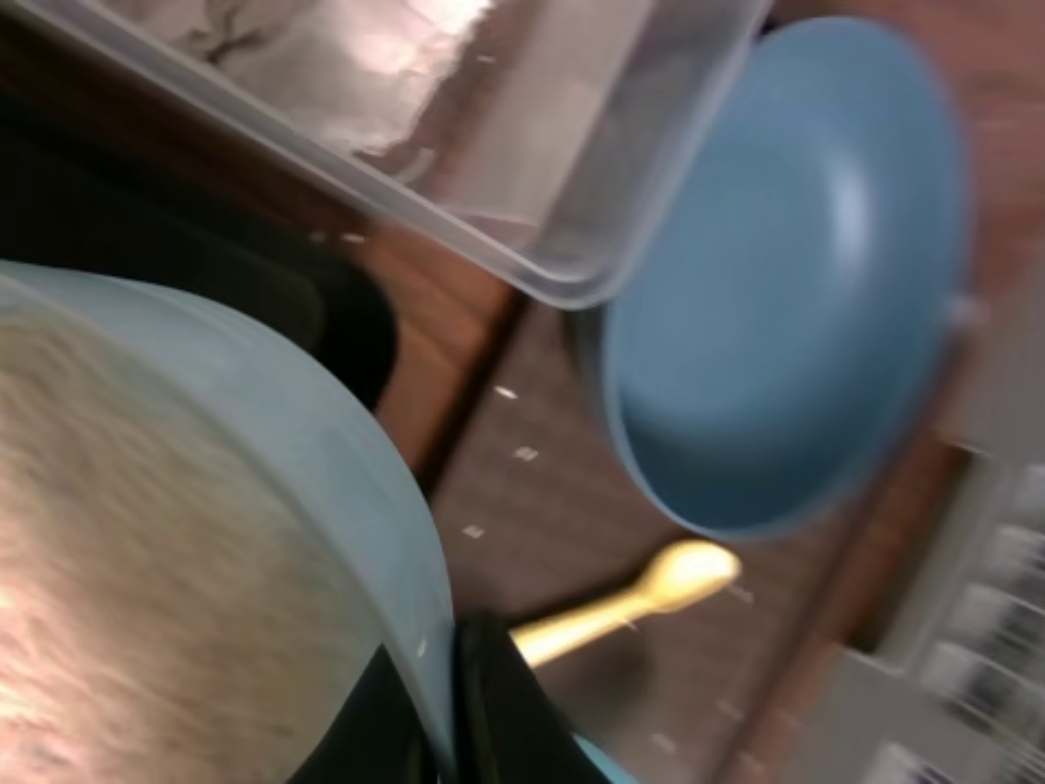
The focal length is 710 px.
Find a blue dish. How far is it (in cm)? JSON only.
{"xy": [765, 347], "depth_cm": 33.9}
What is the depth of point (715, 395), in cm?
33.4
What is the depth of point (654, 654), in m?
0.375
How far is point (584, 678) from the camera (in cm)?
35.4
